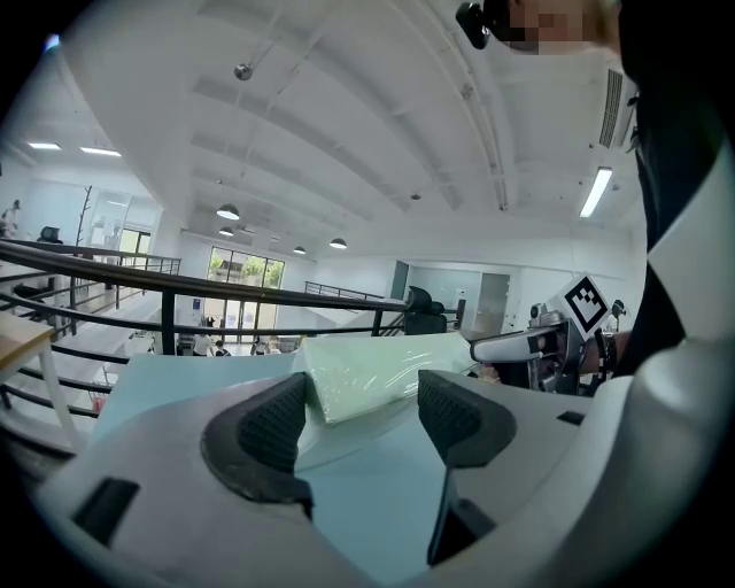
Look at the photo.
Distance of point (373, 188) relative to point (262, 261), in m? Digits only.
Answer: 5.556
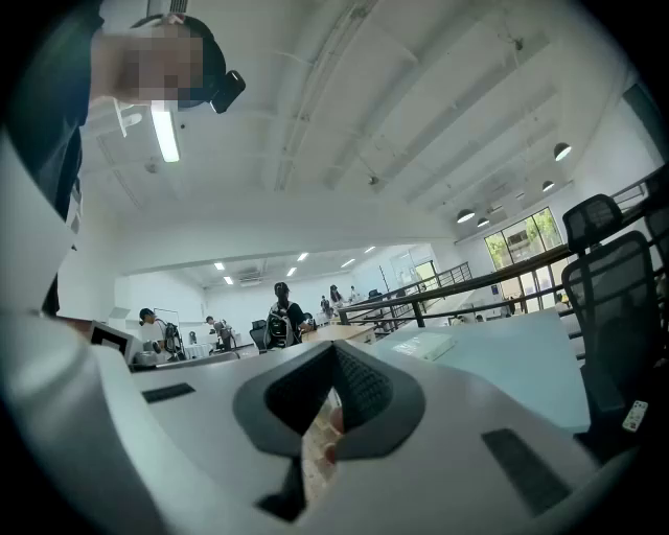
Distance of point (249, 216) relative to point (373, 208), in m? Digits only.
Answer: 3.113
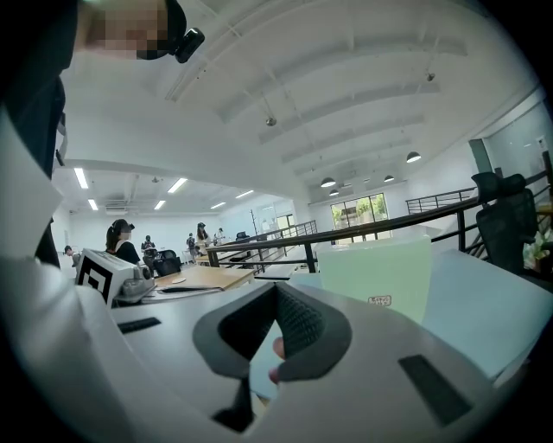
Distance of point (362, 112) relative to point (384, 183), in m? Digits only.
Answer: 4.759
